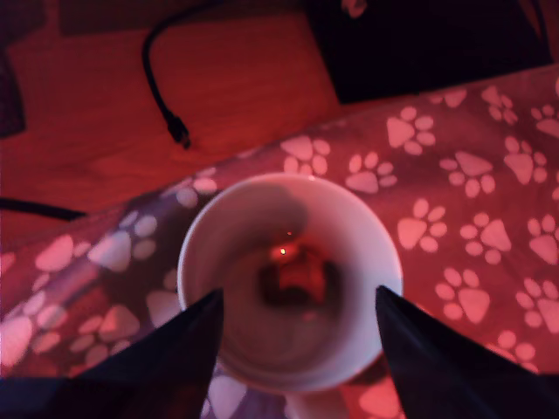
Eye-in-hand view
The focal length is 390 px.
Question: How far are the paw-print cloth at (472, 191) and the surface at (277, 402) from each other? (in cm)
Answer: Around 16.4 centimeters.

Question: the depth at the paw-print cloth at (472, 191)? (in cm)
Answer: 23.8 centimeters from the camera.

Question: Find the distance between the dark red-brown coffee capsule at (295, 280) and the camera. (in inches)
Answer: It's about 8.2 inches away.

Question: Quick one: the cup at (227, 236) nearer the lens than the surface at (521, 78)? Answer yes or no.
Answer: Yes

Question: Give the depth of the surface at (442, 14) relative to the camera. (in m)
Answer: Roughly 0.304 meters.

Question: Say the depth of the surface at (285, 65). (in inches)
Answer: Depth: 11.1 inches.

